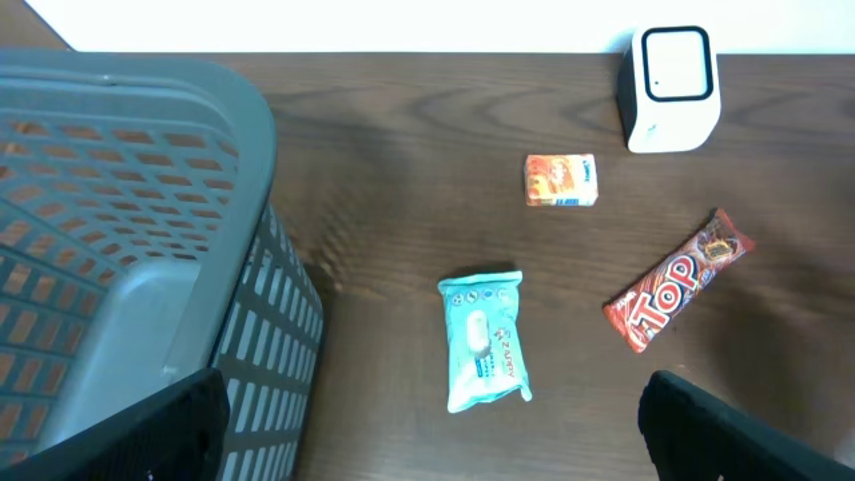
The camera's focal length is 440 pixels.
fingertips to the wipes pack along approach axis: 22.9 cm.
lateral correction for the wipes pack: Right.
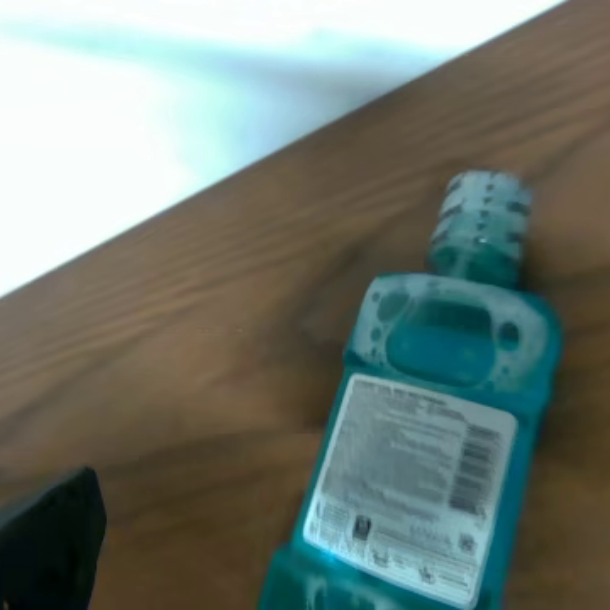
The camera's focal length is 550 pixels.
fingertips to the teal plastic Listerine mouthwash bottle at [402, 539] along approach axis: 4.6 cm.
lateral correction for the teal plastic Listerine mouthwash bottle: Right.
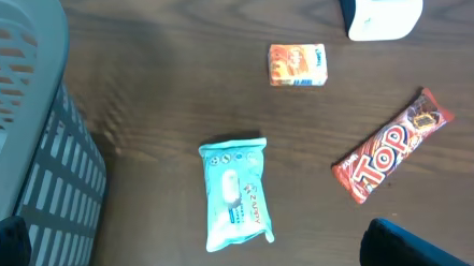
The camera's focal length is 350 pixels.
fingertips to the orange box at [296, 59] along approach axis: 39.1 cm.
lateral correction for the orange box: Right.
